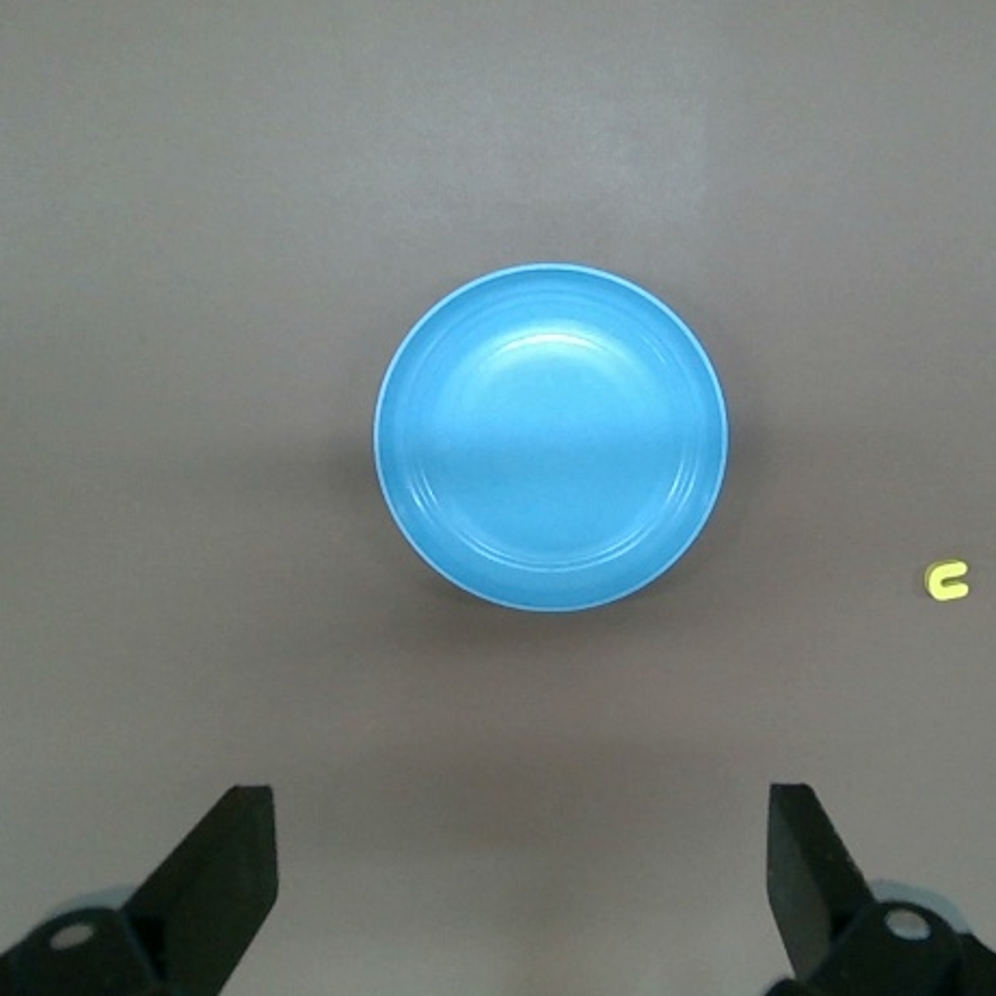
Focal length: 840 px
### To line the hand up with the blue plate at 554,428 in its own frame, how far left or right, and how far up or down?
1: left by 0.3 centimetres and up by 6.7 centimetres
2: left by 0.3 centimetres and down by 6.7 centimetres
1: left by 0.3 centimetres and up by 6.7 centimetres

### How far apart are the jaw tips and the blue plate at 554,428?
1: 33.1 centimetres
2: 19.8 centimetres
1: 33.1 centimetres

